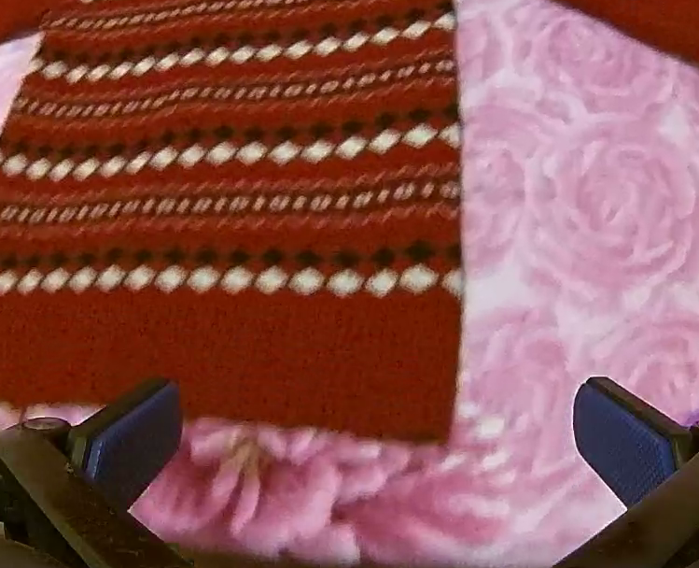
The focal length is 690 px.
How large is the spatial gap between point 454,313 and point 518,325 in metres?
0.043

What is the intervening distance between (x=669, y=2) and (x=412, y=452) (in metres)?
0.416

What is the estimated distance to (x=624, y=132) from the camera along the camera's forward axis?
487mm

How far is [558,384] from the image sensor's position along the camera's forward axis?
430mm

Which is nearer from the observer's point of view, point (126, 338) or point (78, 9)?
point (126, 338)

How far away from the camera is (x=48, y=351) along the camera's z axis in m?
0.497

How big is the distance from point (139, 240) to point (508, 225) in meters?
0.270

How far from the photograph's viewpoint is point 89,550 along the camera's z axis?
7.4cm

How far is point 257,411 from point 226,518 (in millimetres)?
74

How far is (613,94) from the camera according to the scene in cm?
50.1

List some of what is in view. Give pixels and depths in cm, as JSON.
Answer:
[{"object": "sweater", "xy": [234, 131], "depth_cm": 53.5}]

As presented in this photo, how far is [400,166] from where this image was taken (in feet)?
1.616

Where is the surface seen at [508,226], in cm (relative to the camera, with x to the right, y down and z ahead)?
(10.9, -3.9, 47.7)

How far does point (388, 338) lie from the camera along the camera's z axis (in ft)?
1.498

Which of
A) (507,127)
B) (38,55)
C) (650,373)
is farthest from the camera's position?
(38,55)

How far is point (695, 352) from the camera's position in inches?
16.49

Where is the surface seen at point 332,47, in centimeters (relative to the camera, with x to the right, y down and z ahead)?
(-1.5, -19.2, 55.5)

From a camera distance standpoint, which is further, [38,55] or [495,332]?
[38,55]
